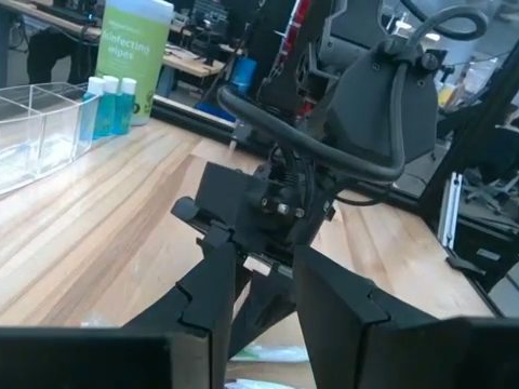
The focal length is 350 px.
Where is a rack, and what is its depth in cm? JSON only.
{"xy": [17, 136], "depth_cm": 34.9}
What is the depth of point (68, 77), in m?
2.57
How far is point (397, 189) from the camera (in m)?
0.75
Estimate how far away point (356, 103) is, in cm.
19.4
